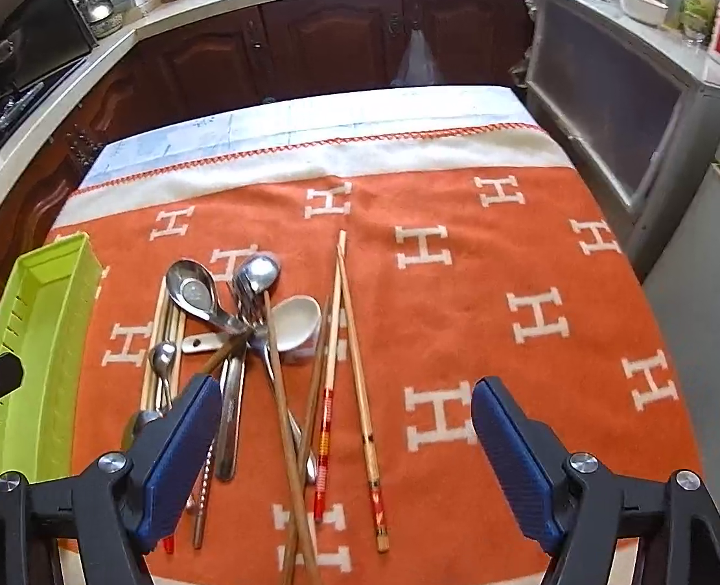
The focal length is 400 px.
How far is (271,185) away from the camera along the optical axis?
1.345ft

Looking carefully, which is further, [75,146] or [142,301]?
[75,146]

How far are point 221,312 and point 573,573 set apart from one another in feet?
1.00

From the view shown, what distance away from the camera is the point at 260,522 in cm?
22.3

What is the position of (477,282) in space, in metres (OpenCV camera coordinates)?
(0.097, -0.008, 0.317)

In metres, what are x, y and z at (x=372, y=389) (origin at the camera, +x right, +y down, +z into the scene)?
(0.009, 0.068, 0.273)

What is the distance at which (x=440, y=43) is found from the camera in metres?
0.92

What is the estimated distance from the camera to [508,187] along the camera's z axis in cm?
38.1

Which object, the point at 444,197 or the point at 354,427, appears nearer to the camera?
the point at 354,427

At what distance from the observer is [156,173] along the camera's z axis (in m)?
0.46

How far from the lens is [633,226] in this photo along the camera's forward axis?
2.201 feet

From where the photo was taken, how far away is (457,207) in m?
0.37

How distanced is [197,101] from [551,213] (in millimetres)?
1029

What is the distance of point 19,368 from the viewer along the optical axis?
145 mm

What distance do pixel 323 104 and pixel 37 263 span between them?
43.4cm

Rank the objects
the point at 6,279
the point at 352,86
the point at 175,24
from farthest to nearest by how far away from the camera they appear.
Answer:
the point at 352,86
the point at 175,24
the point at 6,279

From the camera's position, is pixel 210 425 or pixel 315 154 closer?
pixel 210 425

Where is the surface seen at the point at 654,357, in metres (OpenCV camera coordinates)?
(0.242, 0.055, 0.257)

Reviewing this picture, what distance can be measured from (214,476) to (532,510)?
23.4 centimetres

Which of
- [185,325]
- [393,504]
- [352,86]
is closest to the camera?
[393,504]

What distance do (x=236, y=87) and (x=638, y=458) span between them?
1166 millimetres

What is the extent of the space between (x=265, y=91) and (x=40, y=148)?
0.66 m

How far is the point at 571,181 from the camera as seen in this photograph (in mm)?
381
